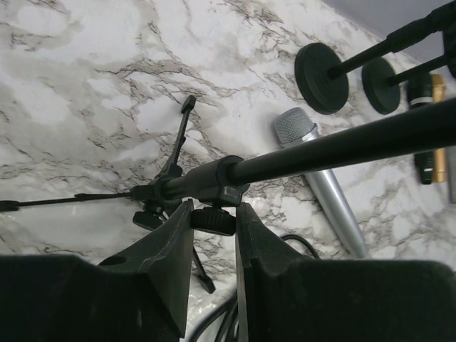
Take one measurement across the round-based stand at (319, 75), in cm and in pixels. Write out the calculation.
True size ≈ 10.6 cm
Endpoints: (307, 45), (335, 112)
Size in the image = √((335 − 307)² + (112 − 45)²) = 73 px
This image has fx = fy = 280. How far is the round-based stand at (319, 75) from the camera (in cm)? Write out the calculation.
Depth = focal length × true size ÷ size in the image = 280 × 10.6 ÷ 73 = 40.7 cm
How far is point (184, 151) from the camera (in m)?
0.289
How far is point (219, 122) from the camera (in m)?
0.317
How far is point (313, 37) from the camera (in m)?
0.436
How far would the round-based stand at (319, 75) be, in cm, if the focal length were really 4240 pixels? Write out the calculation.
Depth = focal length × true size ÷ size in the image = 4240 × 10.6 ÷ 73 = 615.7 cm
